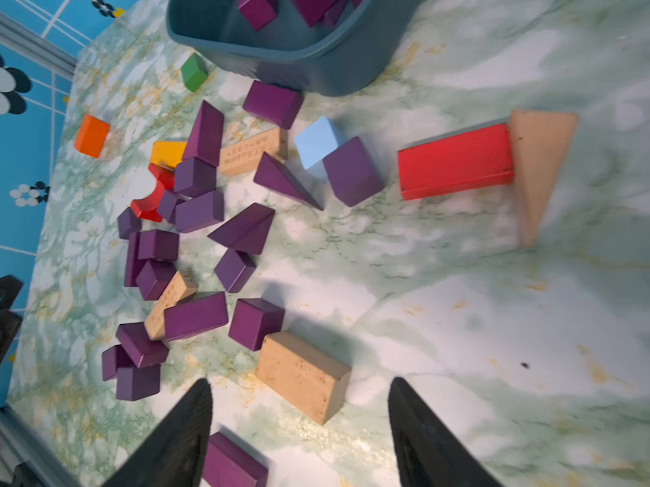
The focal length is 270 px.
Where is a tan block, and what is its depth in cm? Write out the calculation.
Pixel: (303, 376)
Edges: (260, 352), (344, 401)
Span in the image = sqrt((344 - 260)^2 + (401 - 352)^2) = 97 px
Actual span ≈ 6.3 cm
Depth = focal length * actual span / span in the image = 270 * 6.3 / 97 = 17.5 cm
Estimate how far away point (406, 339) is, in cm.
17.5
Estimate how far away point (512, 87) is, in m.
0.17
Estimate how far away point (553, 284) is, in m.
0.14
